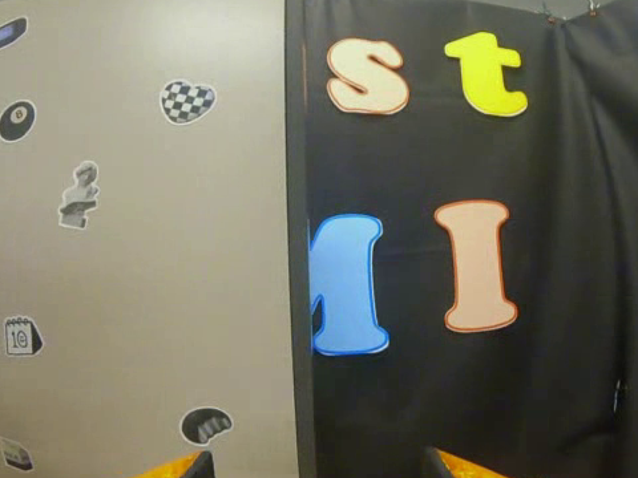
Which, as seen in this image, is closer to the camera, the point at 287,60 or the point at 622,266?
the point at 287,60

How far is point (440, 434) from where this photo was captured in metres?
0.844

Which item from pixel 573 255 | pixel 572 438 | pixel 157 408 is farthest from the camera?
pixel 573 255

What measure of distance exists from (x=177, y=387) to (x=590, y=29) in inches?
51.03

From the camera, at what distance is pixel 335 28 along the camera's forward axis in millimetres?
943

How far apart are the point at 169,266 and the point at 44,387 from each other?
214mm

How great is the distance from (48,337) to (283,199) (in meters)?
0.288

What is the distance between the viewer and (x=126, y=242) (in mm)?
343

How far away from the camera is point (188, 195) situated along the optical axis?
1.124 ft

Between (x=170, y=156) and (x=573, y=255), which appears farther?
(x=573, y=255)

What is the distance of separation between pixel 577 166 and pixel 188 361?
93.2 centimetres

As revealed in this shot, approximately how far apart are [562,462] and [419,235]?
2.127 ft

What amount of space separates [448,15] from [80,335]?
1.118m

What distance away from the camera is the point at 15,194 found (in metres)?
0.370

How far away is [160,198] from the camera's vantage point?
343mm

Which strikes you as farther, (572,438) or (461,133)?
(461,133)

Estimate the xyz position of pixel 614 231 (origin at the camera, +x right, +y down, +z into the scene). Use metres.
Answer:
(0.635, -0.036, 0.756)

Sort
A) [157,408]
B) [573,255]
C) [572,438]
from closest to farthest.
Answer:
[157,408] < [572,438] < [573,255]

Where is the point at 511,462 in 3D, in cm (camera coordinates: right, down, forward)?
(45.3, 57.6, 78.2)

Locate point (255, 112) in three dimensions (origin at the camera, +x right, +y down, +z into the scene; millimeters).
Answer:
(-53, -123, 343)

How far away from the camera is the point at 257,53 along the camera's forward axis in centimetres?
34.5

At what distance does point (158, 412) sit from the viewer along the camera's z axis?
1.100 ft

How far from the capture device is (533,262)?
857 millimetres
